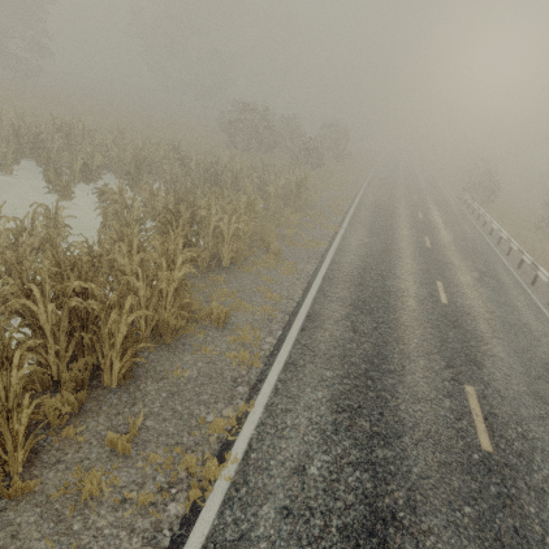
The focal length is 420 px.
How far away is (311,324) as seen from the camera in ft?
30.3

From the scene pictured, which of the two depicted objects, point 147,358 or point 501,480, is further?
point 147,358

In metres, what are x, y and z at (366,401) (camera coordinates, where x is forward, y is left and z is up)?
(7.02, -1.58, -2.16)

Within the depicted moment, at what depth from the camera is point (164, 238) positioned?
871 cm

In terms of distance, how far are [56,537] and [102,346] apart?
111 inches

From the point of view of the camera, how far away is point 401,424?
661 cm

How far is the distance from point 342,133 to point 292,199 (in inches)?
784

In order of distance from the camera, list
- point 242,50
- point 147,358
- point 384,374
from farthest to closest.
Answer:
1. point 242,50
2. point 384,374
3. point 147,358

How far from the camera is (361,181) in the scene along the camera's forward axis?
31.5m

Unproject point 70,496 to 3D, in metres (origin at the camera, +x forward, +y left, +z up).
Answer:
(4.86, 2.29, -2.51)

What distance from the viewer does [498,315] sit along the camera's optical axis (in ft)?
38.6

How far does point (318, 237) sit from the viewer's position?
628 inches

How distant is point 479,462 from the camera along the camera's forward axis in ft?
20.1

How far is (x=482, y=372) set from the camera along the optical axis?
28.1ft

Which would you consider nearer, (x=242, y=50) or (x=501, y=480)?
(x=501, y=480)

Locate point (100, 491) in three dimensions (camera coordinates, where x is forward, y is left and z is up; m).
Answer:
(4.98, 2.01, -2.52)

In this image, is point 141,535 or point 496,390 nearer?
point 141,535

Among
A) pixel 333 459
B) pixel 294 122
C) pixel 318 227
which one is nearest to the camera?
pixel 333 459

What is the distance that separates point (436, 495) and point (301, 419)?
6.91ft
